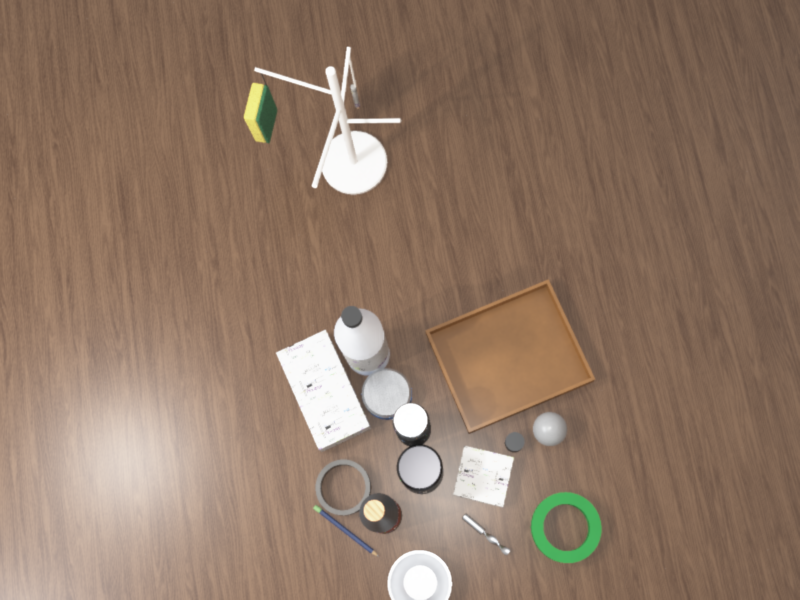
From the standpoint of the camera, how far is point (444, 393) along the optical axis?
1.749 m

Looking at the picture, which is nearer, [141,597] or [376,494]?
[376,494]

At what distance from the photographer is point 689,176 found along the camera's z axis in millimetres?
1819

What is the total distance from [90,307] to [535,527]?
2.857 ft

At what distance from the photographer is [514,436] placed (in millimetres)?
1700

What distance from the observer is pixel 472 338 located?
1766 millimetres

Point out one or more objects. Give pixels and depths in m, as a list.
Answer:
- sponge (261, 113): 1.585 m
- cap (514, 442): 1.697 m

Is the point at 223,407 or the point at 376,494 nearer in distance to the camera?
the point at 376,494

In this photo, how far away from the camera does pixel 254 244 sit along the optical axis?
1831mm

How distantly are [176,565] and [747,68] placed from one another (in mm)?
1347

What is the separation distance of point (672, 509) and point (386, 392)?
0.514m

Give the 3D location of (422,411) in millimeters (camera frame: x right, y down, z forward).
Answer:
(36, 177, 1609)

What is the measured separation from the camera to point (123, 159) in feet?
6.180

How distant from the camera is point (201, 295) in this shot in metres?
1.813

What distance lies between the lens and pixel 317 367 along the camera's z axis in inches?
68.06

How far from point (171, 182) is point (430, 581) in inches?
33.50

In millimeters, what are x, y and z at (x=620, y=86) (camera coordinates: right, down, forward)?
(406, -393, 1867)

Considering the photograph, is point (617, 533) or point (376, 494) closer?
point (376, 494)
